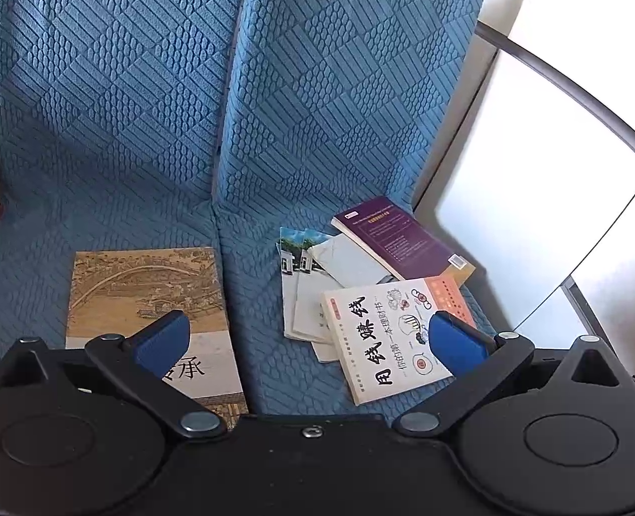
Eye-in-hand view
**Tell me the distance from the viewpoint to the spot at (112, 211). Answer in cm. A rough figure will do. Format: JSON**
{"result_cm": 48}

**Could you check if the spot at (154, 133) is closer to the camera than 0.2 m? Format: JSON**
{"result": false}

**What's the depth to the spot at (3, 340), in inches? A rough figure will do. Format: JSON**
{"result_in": 12}

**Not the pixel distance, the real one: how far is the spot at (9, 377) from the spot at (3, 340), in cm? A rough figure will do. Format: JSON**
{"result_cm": 36}

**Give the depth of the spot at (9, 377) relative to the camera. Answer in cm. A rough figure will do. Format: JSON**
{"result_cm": 7}

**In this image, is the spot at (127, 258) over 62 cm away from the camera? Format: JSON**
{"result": false}

